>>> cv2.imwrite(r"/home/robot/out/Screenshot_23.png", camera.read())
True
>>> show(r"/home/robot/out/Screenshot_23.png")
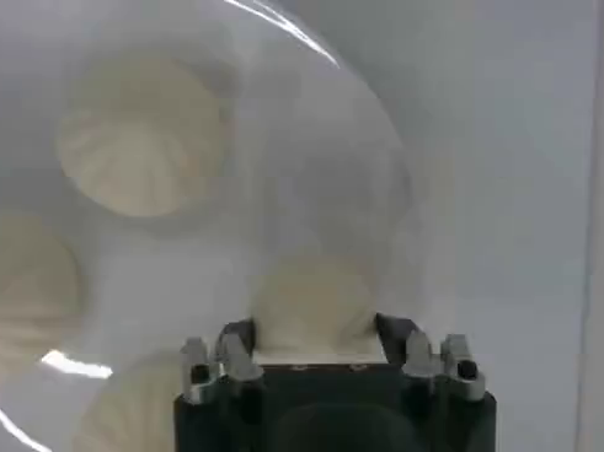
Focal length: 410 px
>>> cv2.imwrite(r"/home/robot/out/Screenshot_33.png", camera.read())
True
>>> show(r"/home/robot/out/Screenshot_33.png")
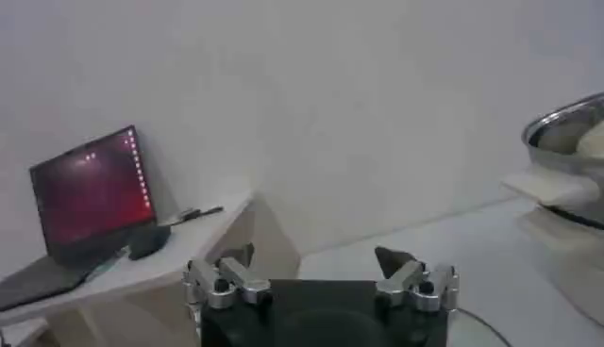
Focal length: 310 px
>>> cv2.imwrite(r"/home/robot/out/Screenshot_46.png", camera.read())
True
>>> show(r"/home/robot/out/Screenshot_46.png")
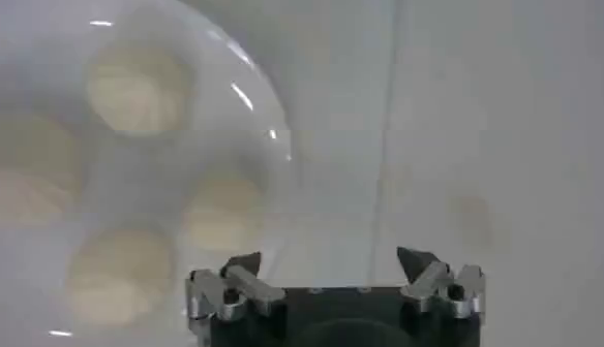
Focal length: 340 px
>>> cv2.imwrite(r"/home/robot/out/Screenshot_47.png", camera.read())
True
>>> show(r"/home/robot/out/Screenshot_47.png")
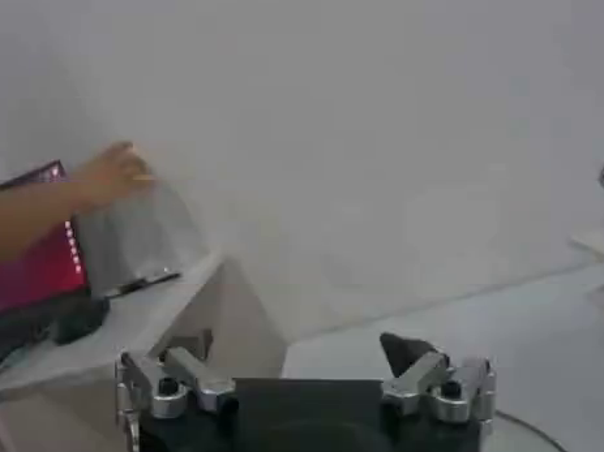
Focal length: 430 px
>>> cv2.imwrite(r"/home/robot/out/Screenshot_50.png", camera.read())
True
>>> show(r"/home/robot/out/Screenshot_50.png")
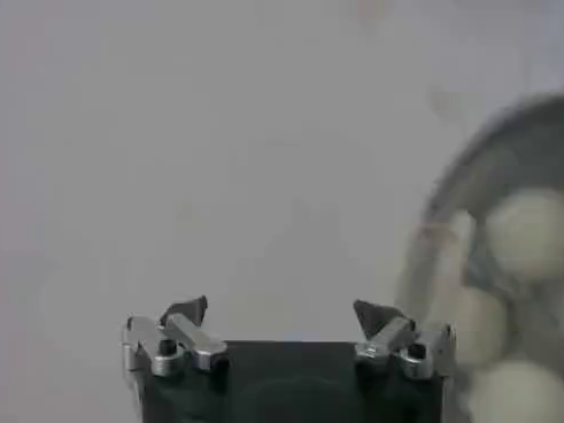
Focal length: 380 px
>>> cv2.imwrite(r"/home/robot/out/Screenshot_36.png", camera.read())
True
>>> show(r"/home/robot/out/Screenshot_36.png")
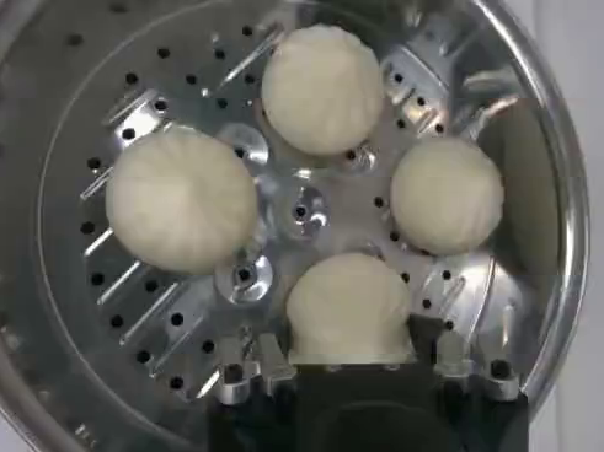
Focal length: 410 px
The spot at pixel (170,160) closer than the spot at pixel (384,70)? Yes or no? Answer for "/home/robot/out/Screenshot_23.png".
Yes.

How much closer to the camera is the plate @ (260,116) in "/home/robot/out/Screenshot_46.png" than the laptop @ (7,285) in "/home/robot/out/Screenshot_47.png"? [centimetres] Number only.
41.5

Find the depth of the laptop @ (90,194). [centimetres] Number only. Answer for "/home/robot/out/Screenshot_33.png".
81.4

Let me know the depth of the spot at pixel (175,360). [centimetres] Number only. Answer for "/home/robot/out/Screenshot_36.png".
22.5

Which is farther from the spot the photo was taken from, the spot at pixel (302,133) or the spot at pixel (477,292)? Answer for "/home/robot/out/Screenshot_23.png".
spot at pixel (477,292)

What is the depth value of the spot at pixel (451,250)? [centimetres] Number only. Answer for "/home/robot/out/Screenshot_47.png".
72.3

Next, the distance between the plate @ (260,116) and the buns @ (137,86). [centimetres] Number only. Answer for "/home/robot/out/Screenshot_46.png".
12.1

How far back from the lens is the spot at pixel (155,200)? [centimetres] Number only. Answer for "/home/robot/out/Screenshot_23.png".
22.5

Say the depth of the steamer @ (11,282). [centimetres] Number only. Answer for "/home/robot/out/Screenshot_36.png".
18.8

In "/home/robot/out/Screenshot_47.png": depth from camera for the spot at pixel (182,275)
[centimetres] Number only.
68.8

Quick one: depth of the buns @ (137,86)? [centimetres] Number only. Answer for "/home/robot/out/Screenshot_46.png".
31.6

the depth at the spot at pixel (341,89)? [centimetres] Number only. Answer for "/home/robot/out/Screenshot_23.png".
24.5

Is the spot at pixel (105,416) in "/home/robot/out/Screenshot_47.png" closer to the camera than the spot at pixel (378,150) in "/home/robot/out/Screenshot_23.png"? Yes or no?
No.

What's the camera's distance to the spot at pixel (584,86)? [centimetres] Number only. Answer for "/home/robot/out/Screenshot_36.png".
44.6

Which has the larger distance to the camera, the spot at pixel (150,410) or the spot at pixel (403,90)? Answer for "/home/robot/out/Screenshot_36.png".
spot at pixel (403,90)

